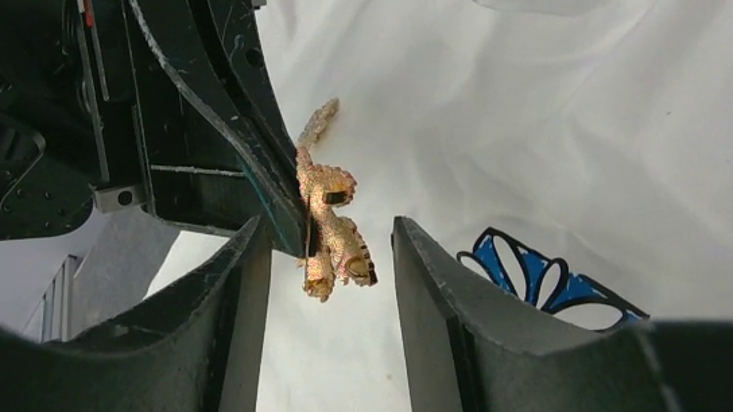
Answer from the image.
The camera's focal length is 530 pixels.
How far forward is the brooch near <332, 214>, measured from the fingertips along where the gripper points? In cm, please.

Roughly 0.9cm

